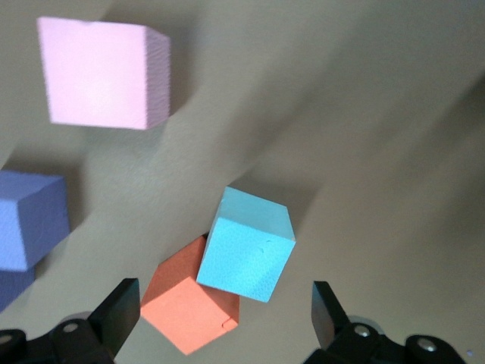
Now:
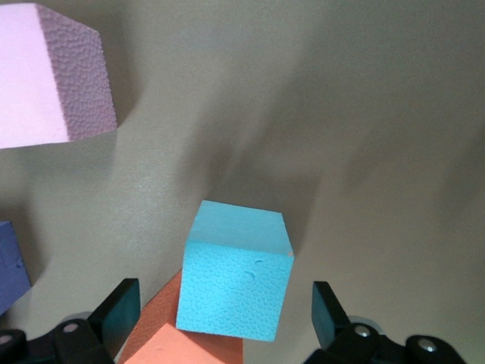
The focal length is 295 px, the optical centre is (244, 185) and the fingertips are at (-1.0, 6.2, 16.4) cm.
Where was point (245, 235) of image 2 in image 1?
[260, 220]
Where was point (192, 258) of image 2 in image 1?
[220, 231]
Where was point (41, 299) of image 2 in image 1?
[75, 246]
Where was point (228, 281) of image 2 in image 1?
[243, 252]
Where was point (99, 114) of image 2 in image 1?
[162, 107]
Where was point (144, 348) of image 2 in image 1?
[167, 293]
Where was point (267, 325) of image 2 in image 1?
[265, 289]
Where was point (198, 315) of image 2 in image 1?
[215, 274]
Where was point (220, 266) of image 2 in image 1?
[240, 240]
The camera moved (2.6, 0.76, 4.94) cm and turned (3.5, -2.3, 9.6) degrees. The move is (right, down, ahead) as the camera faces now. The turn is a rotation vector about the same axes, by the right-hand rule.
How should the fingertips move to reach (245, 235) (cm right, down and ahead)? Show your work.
Same point in image 1: (260, 220)
Lens distortion: small
With the camera's turn undone = (260, 220) rotated by (-3.5, 2.3, -9.6) degrees = (279, 234)
Disparity in x = 279 − 245 = 34 px
Pixels from centre = 279 − 244 = 35 px
Depth = (focal length × move right − pixels from centre × move ahead) ÷ disparity = (295 × 2.6 − 35 × 4.94) ÷ 34 = (767 − 172.9) ÷ 34 = 594.1 ÷ 34 = 17.5 cm
Right of the camera = (x − centre x) × depth ÷ focal length = (245 − 244) × 17.5 ÷ 295 = 0.1 cm
Down from the camera = (y − centre y) × depth ÷ focal length = (235 − 185) × 17.5 ÷ 295 = 3.0 cm
Offset = (right, down, depth) − fingertips = (0.1, 3.0, 17.5) − (-1.0, 6.2, 16.4) = (1.1, -3.2, 1.1) cm
Would the fingertips close on that exact spot? no
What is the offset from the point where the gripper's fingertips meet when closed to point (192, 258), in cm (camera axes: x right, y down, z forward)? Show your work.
Same point in image 1: (220, 231)
Lens distortion: small
With the camera's turn undone = (220, 231) rotated by (-3.5, 2.3, -9.6) degrees = (241, 252)
Disparity in x = 241 − 192 = 49 px
Pixels from centre = 241 − 244 = -3 px
Depth = (focal length × move right − pixels from centre × move ahead) ÷ disparity = (295 × 2.6 − (-3) × 4.94) ÷ 49 = (767 − (-14.82)) ÷ 49 = 781.82 ÷ 49 = 16.0 cm
Right of the camera = (x − centre x) × depth ÷ focal length = (192 − 244) × 16.0 ÷ 295 = -2.8 cm
Down from the camera = (y − centre y) × depth ÷ focal length = (258 − 185) × 16.0 ÷ 295 = 4.0 cm
Offset = (right, down, depth) − fingertips = (-2.8, 4.0, 16.0) − (-1.0, 6.2, 16.4) = (-1.8, -2.2, -0.4) cm
Would the fingertips close on that exact spot? no
